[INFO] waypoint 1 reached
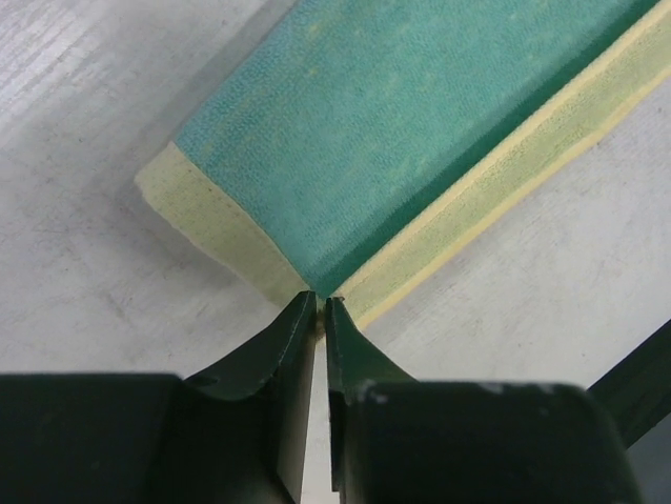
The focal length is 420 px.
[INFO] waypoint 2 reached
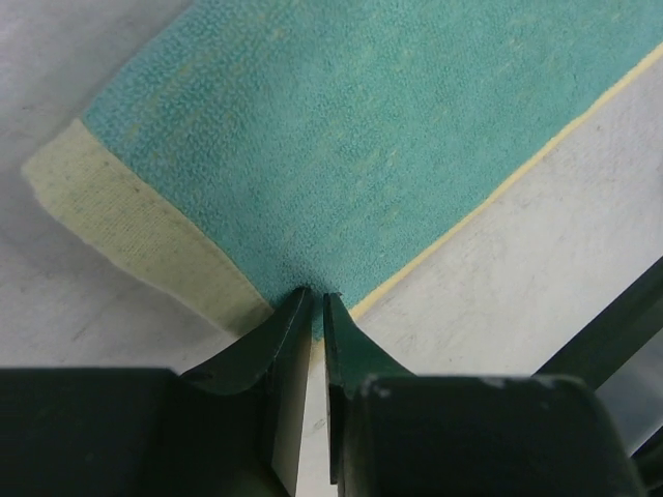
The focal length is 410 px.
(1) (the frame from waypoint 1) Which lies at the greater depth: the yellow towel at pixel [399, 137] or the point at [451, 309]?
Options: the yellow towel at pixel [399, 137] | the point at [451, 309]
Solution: the point at [451, 309]
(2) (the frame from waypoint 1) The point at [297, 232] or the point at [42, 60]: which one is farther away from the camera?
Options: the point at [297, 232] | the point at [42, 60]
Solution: the point at [297, 232]
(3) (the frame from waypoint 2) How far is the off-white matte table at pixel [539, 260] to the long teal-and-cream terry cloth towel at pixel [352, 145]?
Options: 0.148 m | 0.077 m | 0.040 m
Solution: 0.148 m
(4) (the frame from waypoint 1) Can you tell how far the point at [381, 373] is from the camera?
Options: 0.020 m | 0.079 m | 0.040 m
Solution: 0.079 m
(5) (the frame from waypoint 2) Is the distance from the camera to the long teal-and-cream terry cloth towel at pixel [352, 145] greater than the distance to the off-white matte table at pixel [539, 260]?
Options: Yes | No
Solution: No
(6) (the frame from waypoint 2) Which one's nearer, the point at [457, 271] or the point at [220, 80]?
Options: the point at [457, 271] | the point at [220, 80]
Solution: the point at [220, 80]
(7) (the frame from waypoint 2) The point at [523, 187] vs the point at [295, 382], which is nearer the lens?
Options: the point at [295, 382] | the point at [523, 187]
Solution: the point at [295, 382]
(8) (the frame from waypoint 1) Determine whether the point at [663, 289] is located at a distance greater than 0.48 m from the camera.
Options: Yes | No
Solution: No
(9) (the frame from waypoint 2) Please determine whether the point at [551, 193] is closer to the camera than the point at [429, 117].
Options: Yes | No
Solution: No
